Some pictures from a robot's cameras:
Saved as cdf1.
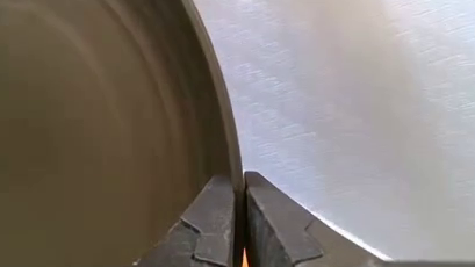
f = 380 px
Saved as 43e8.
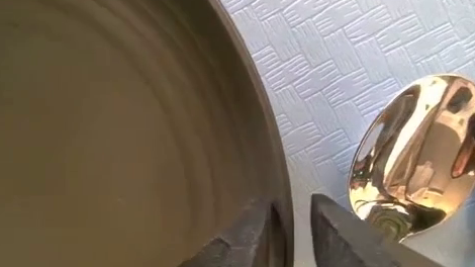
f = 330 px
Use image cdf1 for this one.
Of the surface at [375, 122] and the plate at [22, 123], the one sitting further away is the surface at [375, 122].
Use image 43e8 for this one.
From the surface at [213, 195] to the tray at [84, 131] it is 5.7 centimeters.
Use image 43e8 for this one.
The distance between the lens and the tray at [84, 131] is 13.4 centimeters.
